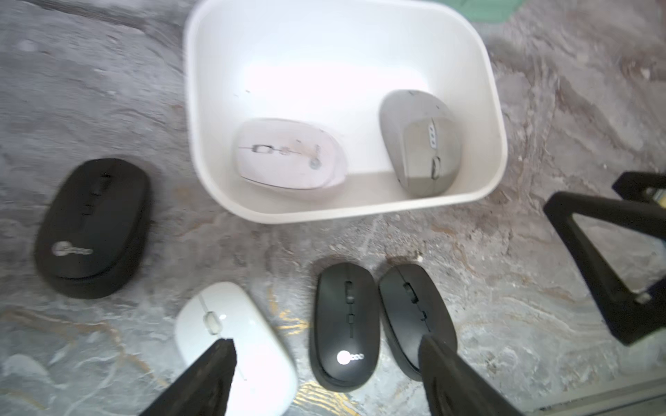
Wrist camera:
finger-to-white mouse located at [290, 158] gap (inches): 5
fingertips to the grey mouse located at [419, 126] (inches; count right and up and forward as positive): +3, +2, +6
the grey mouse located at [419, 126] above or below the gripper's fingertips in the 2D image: above
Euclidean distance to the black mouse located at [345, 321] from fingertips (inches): 4
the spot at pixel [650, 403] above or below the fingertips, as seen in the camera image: below
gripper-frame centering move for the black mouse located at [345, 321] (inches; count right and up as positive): +1, -3
